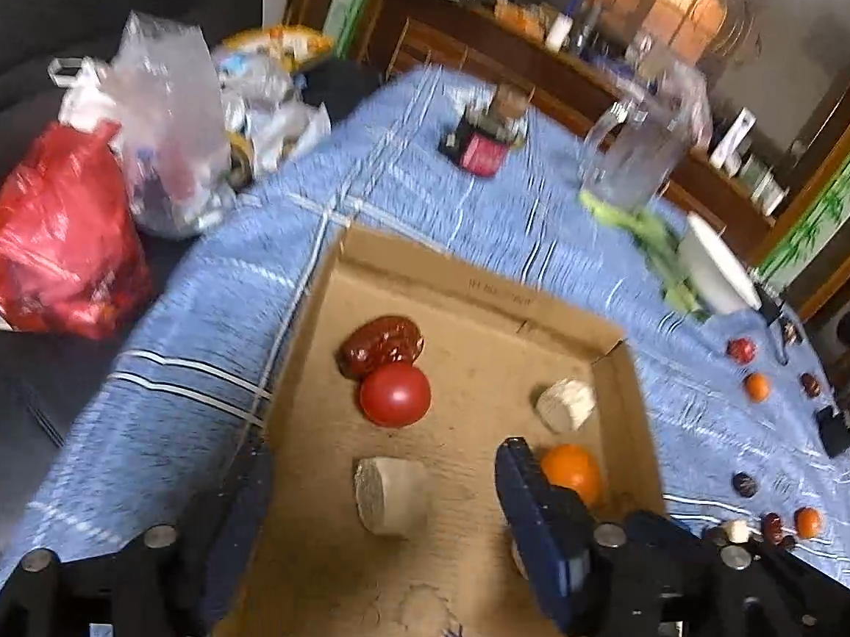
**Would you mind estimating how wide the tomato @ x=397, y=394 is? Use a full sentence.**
Side to side, the width of the tomato @ x=397, y=394 is about 3.2cm.

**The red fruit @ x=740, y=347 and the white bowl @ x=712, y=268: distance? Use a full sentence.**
A string stretched from the red fruit @ x=740, y=347 to the white bowl @ x=712, y=268 would measure 9.9cm.

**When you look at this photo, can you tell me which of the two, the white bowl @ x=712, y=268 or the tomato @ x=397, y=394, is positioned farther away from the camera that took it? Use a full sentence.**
For the white bowl @ x=712, y=268 versus the tomato @ x=397, y=394, the deeper object is the white bowl.

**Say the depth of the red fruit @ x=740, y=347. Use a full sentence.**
The z-distance from the camera to the red fruit @ x=740, y=347 is 40.5cm.

